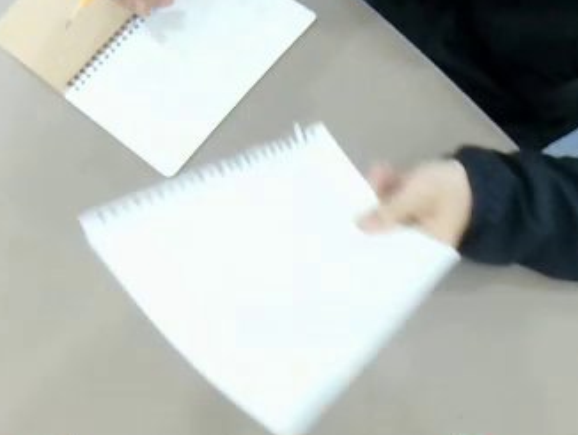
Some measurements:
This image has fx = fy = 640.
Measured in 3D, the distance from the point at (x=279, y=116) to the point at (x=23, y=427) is 36 centimeters.
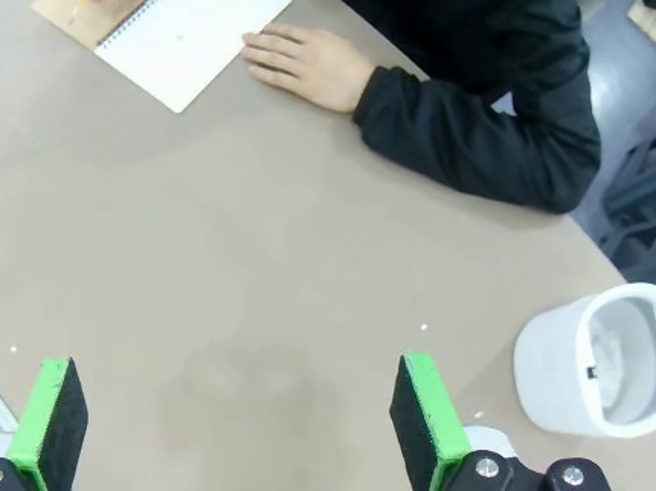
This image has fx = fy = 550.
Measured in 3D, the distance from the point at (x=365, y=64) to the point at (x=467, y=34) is 14 centimeters.
